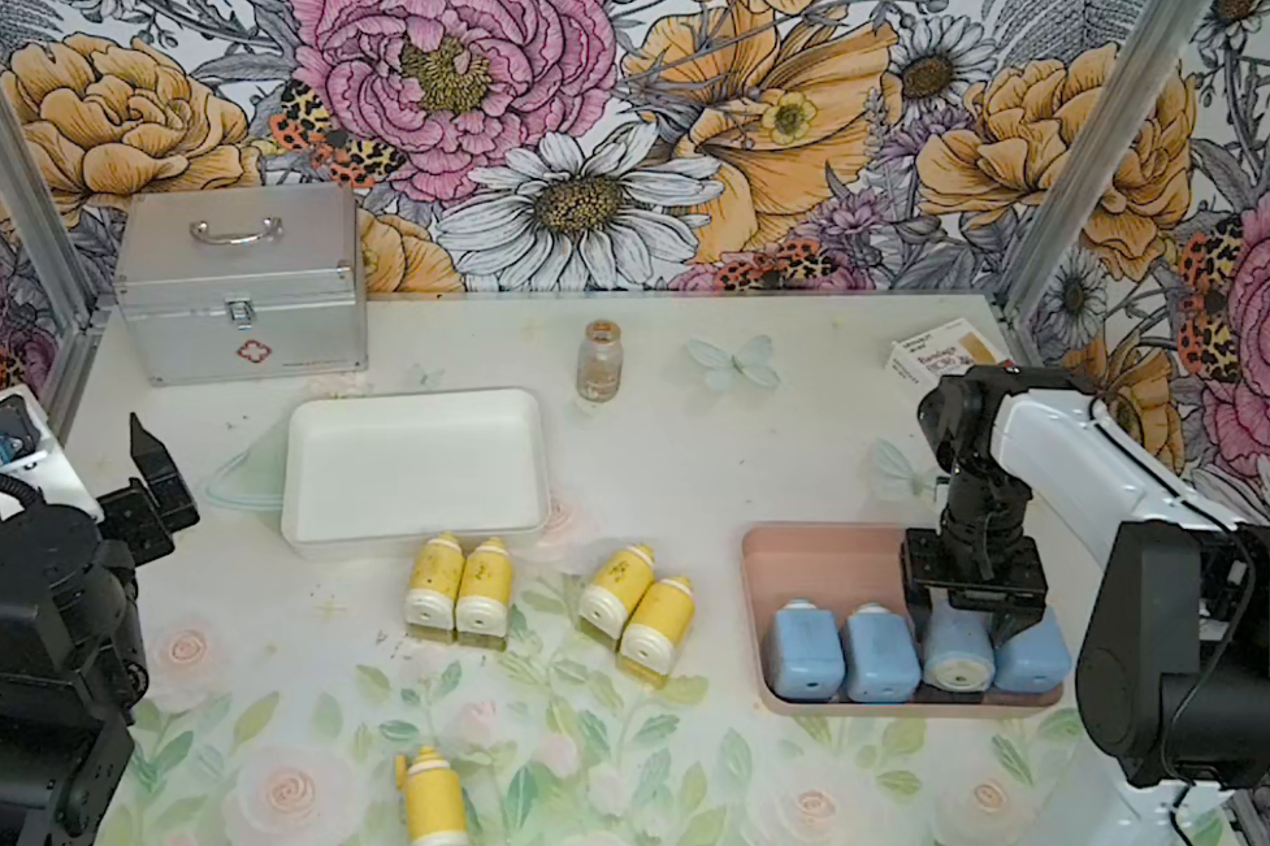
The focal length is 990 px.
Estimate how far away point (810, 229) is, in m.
1.204
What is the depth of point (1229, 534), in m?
0.522
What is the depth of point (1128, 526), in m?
0.518
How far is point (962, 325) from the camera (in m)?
1.155
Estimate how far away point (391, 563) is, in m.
1.008
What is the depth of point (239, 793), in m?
0.858
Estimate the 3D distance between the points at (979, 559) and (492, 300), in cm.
68.8
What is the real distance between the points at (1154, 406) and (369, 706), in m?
0.854
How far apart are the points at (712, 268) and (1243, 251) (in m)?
0.542
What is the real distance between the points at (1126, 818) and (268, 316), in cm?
87.1
